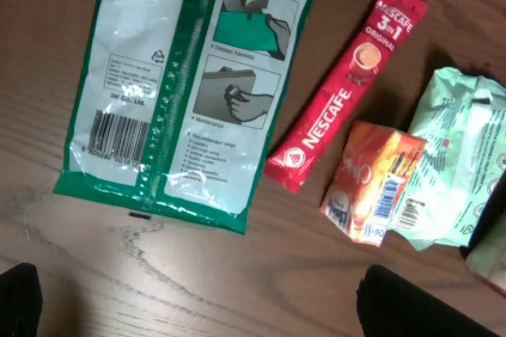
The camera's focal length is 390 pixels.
Which horizontal and vertical shift centers the end effector on the red Nescafe stick at pixel (400,10)? In centimeters, please. -> right 13.5 centimetres, then up 4.2 centimetres
My fingers vs the green packet at pixel (471,120): how far apart, left to right? In centimeters, please. -> right 18.8 centimetres
If the end effector travels 30 centimetres straight along where it's pointed, does it stop short of the green packet at pixel (471,120)? -> no
